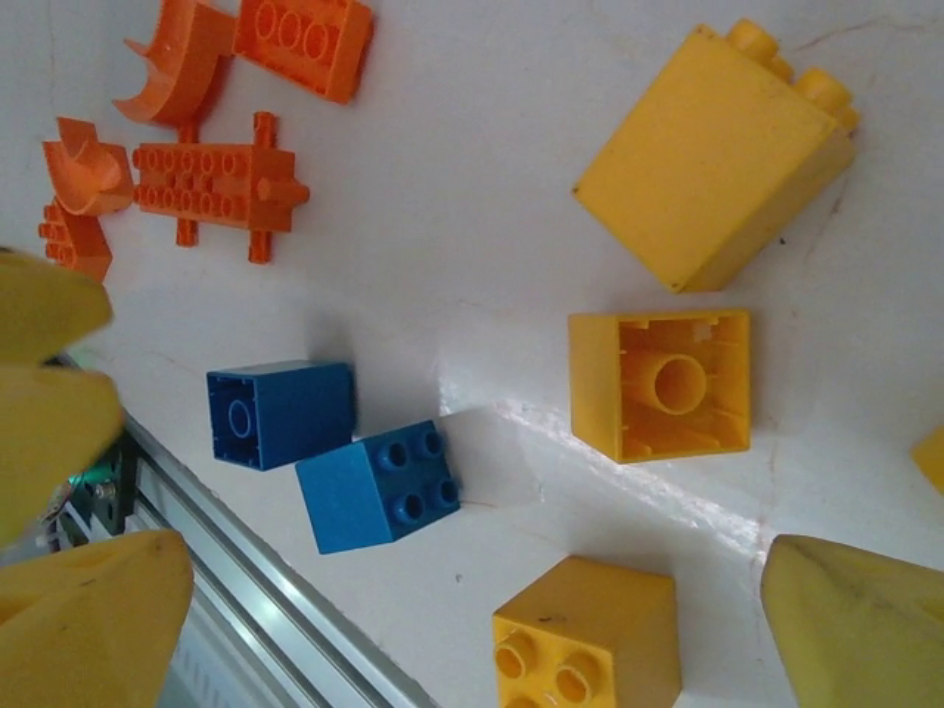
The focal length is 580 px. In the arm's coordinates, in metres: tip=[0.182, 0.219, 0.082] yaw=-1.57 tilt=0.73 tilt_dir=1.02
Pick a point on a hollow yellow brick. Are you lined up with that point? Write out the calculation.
Hollow yellow brick: pixel (660, 384)
Where the gripper would land if it went straight down: (645, 459)
Offset right in the picture: about 0.009 m
Offset up in the picture: about 0.023 m
Picture right, in the arm's axes = (cos(yaw), sin(yaw)) = (cos(-1.57), sin(-1.57)) = (0.001, -1.000)
Picture up, in the arm's axes = (-sin(yaw), cos(yaw)) = (1.000, 0.001)
Move = offset right * picture right + offset up * picture up = 0.009 * (0.001, -1.000) + 0.023 * (1.000, 0.001) = (0.023, -0.009) m
Target = tip + move = (0.182, 0.219) + (0.023, -0.009) = (0.205, 0.210) m
Length of the move = sqrt(0.023^2 + (-0.009)^2) = 0.025 m
Lined up (within 0.02 m)? 0.025 >= 0.02, so no
